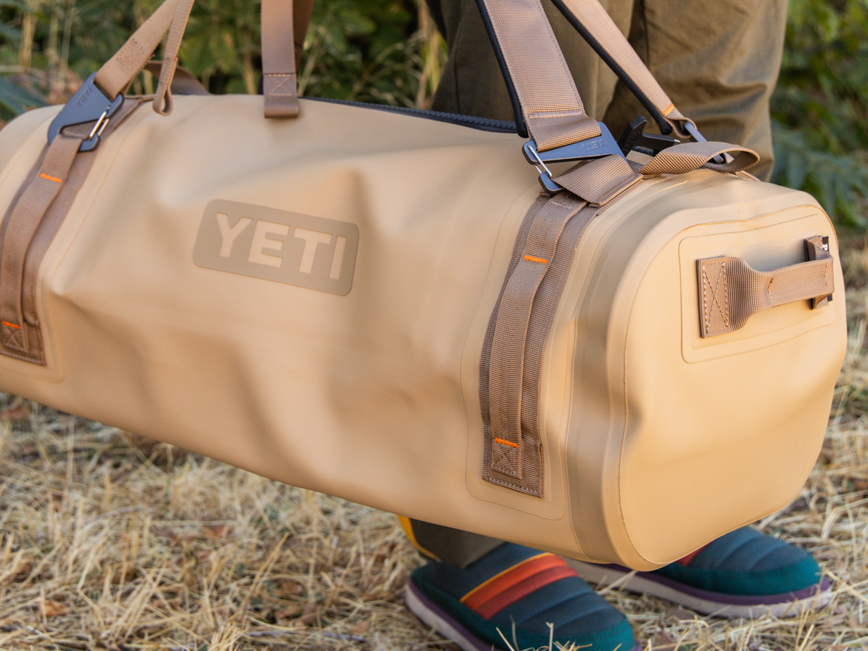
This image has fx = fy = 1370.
Which one is closer up, the teal shoe @ <728, 578> or the tan duffel bag @ <420, 271>?
The tan duffel bag.

How long is the black buckle @ <569, 156> in reality?
Approximately 0.063 metres.

How far does the end panel of bag @ <608, 358> extend at its longest?
Approximately 0.265 metres.

